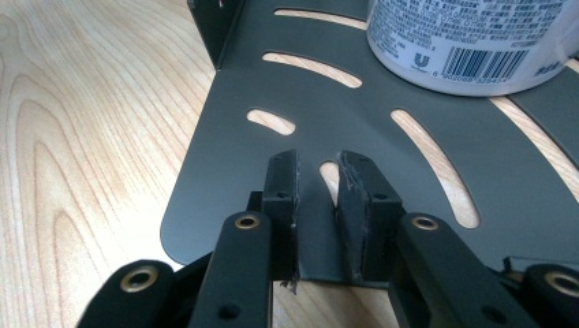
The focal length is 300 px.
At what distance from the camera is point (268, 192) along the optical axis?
7.4 centimetres

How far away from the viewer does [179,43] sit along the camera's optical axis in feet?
0.581

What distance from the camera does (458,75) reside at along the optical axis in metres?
0.116

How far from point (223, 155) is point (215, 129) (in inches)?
0.62

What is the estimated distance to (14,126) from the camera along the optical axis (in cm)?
15.7

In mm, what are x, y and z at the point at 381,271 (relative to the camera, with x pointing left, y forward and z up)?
(-23, 73, -26)

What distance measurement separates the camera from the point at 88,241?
0.382ft

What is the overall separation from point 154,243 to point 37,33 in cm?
19.4

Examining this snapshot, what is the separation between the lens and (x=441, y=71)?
4.61 inches

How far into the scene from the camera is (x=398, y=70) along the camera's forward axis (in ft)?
0.438

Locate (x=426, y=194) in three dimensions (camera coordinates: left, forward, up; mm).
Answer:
(-50, 107, -11)

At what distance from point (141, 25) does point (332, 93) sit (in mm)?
141

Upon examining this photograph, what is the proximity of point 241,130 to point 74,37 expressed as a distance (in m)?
0.151

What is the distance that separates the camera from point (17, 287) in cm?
11.0

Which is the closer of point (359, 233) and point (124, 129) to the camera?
point (359, 233)

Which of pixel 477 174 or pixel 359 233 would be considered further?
pixel 477 174

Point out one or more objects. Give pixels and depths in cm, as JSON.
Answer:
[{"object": "tray", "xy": [273, 89], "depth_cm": 14.4}]

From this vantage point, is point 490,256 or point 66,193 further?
point 66,193
